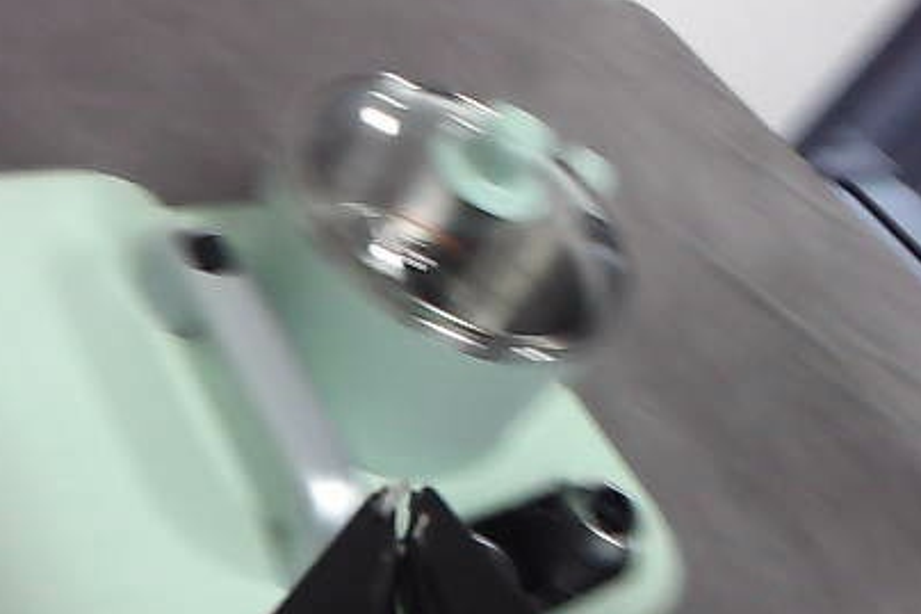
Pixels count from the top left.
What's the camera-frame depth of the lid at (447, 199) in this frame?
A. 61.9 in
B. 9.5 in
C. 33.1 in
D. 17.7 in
D. 17.7 in
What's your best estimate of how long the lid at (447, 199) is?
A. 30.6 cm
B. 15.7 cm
B. 15.7 cm
